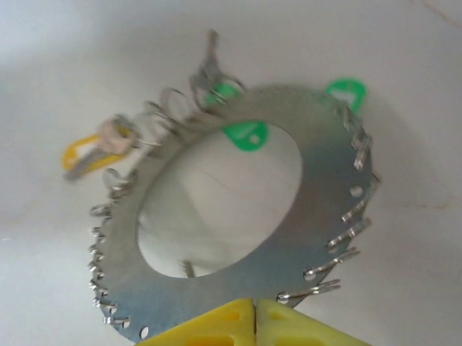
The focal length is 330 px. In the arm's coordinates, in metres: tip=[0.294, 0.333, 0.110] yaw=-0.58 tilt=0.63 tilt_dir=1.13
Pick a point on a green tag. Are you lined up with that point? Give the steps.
Green tag: at (347, 89)
Where the gripper would land if lowered straight down: (270, 284)
Gap right in the picture ≈ 0.047 m
Gap up in the picture ≈ 0.113 m
Picture right, in the arm's axes = (cos(yaw), sin(yaw)) = (cos(-0.58), sin(-0.58)) = (0.836, -0.548)
Picture up, in the arm's axes = (-sin(yaw), cos(yaw)) = (0.548, 0.836)
Move = gap right * picture right + gap up * picture up = 0.047 * (0.836, -0.548) + 0.113 * (0.548, 0.836) = (0.101, 0.069) m
New position = tip + move = (0.294, 0.333) + (0.101, 0.069) = (0.395, 0.402) m
Distance to move = sqrt(0.101^2 + 0.069^2) = 0.122 m
Lined up (within 0.02 m)? 0.122 >= 0.02, so no
